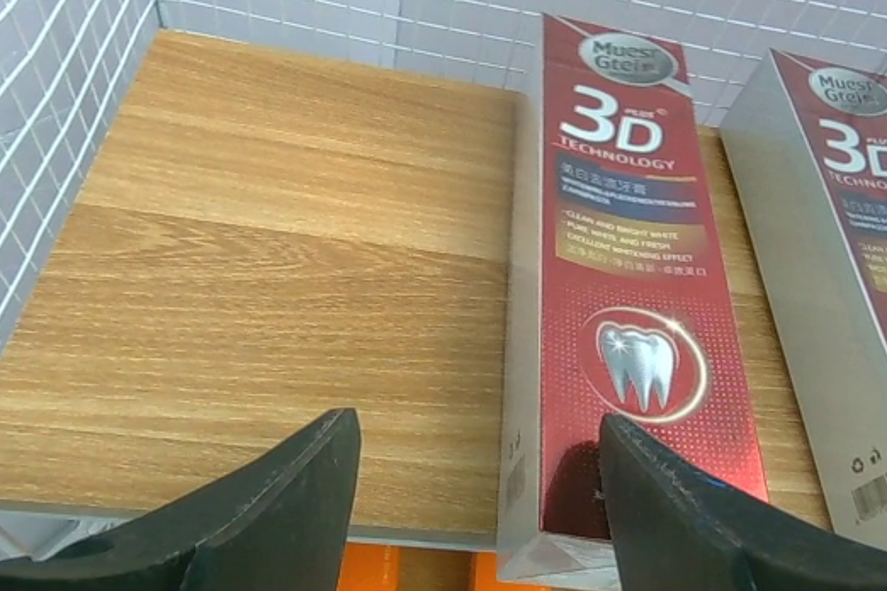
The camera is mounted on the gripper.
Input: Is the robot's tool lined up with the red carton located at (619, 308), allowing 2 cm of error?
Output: no
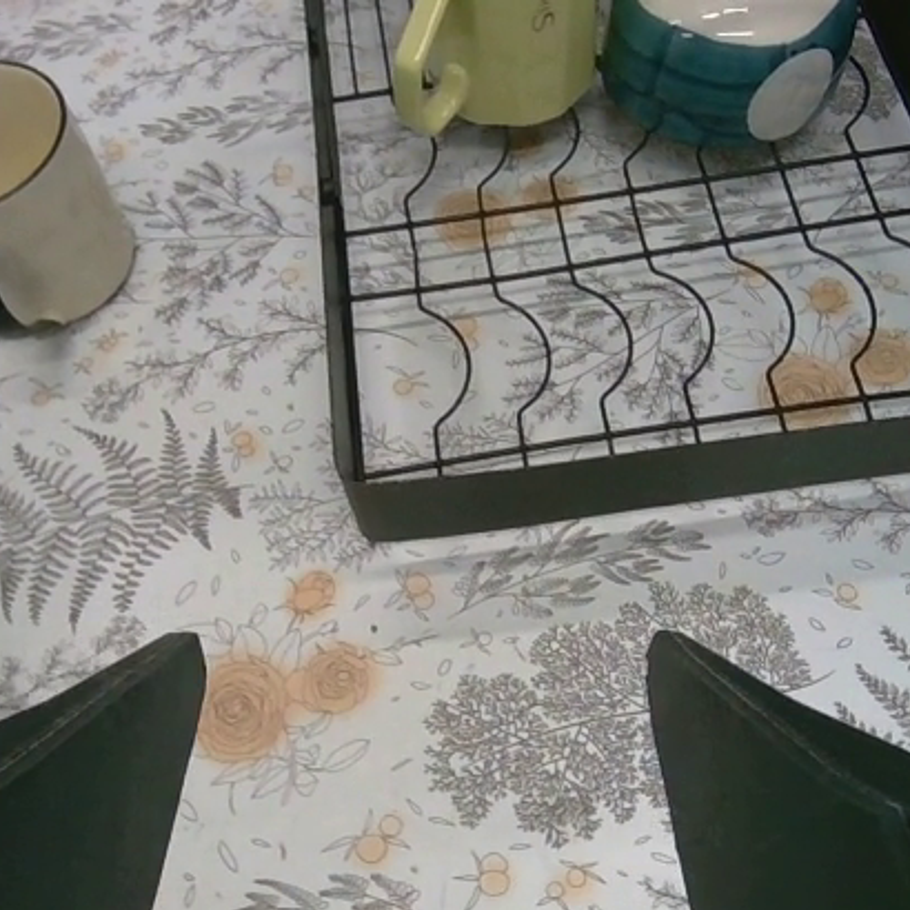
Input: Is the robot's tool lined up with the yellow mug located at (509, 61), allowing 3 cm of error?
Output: no
